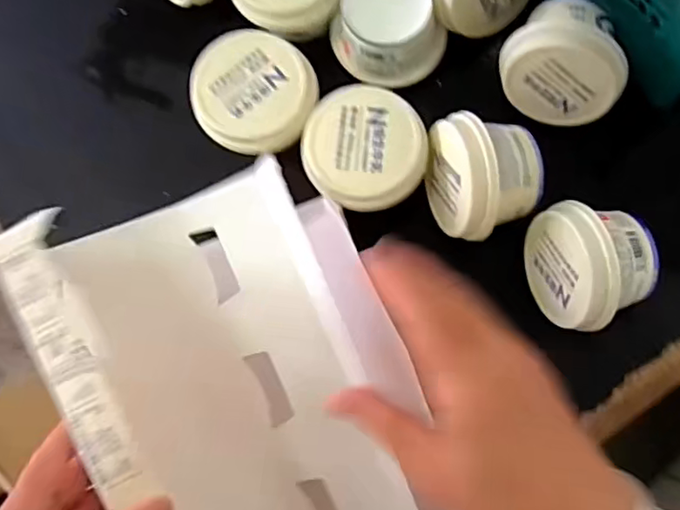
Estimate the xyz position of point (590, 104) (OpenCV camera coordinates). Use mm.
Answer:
(182, -109, 416)

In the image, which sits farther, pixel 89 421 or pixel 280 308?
pixel 280 308

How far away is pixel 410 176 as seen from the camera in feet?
1.35

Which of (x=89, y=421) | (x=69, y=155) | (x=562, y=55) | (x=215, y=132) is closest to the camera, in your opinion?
(x=89, y=421)

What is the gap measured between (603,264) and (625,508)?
5.94 inches

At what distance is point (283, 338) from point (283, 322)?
11mm

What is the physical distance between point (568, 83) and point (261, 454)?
12.90 inches

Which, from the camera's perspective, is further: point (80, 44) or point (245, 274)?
point (80, 44)

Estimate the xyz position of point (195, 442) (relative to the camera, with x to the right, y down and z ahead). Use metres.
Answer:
(-0.086, 0.114, 0.386)

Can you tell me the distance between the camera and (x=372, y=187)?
41.4cm

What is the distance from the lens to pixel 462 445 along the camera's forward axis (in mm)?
256

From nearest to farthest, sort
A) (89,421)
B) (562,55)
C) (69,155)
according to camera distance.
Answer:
(89,421)
(562,55)
(69,155)

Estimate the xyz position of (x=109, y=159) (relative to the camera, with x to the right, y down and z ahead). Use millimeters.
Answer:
(-177, -76, 498)

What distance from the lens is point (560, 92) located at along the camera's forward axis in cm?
41.7

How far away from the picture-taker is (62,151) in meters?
0.51

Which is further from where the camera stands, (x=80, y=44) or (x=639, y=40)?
(x=80, y=44)

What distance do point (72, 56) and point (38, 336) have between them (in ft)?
0.93

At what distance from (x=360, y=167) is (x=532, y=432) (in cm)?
22.3

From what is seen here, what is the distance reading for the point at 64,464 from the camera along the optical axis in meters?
0.35

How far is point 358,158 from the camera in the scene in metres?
0.41

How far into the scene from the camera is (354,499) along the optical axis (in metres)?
0.40

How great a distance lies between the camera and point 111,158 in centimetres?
49.8

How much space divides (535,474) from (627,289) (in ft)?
0.59
